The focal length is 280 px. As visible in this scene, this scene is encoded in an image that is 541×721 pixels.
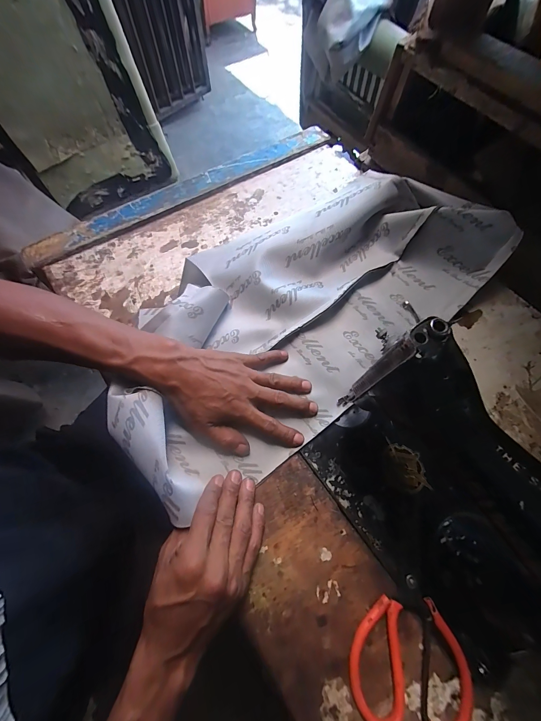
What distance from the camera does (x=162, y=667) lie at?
24.2 centimetres

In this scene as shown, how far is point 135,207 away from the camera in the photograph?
48.2 cm

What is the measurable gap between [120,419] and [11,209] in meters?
1.067

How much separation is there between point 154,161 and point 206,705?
2.095 meters

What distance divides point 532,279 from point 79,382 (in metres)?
1.376

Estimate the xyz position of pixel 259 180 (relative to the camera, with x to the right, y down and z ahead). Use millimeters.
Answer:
(-20, -341, 537)

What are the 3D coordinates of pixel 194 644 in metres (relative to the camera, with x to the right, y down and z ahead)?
(-0.067, 0.251, 0.251)

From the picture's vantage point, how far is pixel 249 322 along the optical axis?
41.3cm

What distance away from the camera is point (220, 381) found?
1.079ft

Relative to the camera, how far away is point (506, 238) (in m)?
0.412

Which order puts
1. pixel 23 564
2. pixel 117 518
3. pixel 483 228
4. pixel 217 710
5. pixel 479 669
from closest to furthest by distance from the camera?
pixel 23 564 < pixel 479 669 < pixel 117 518 < pixel 483 228 < pixel 217 710

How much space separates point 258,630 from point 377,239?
0.547 metres

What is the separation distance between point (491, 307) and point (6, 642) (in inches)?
24.69

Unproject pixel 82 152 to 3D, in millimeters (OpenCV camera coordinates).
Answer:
(-786, -870, 1184)

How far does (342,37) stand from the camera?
98.9 cm

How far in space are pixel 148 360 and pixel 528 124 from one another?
0.619 meters

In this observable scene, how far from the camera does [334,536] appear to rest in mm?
319

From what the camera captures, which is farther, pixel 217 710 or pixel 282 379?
pixel 217 710

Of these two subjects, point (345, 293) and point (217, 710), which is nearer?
point (345, 293)

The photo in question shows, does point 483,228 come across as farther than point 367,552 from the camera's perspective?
Yes

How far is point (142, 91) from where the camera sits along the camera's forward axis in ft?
3.908

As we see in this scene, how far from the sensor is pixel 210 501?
296mm

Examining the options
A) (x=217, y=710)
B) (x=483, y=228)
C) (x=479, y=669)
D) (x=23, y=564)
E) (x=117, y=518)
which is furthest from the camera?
(x=217, y=710)
